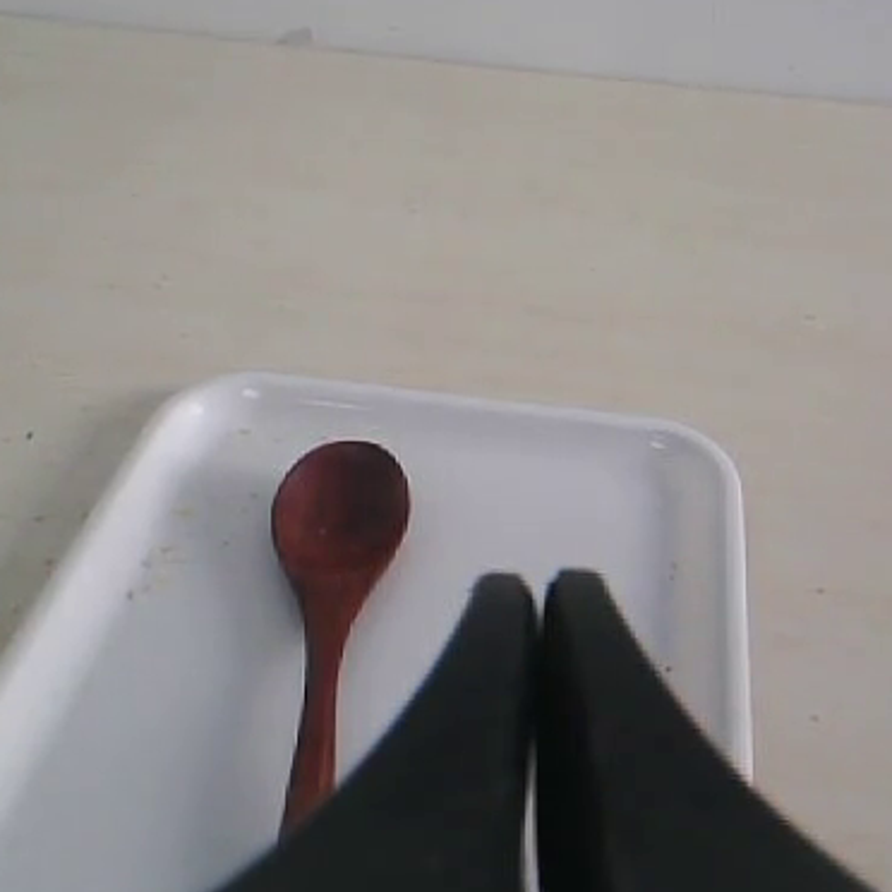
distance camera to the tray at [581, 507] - 38.5 centimetres
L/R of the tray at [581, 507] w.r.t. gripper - Right
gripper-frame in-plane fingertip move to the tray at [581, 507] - Right by 1.2 centimetres, down by 11.5 centimetres
